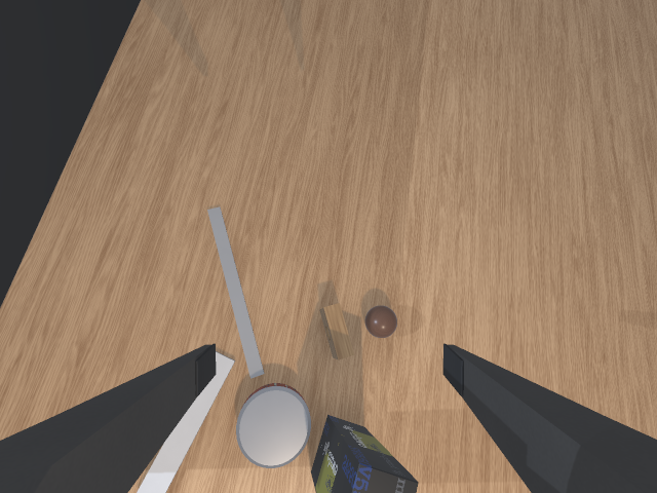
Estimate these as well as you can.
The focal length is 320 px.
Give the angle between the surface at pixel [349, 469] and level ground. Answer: 90°
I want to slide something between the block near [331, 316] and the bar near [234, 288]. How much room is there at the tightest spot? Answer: 90 millimetres
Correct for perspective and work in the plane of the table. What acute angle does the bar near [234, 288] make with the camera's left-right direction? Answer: 72°
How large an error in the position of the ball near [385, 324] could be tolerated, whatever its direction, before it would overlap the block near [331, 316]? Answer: 30 millimetres
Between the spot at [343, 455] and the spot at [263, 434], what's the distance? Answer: 111 millimetres
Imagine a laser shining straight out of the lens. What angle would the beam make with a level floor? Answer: 72°
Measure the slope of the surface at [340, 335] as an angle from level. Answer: 0°
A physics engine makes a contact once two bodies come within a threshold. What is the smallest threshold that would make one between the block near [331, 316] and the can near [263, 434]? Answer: 60 millimetres
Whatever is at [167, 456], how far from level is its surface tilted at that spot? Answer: 0°
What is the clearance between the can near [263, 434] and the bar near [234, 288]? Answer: 13 millimetres
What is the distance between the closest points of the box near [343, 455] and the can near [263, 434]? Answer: 20 millimetres
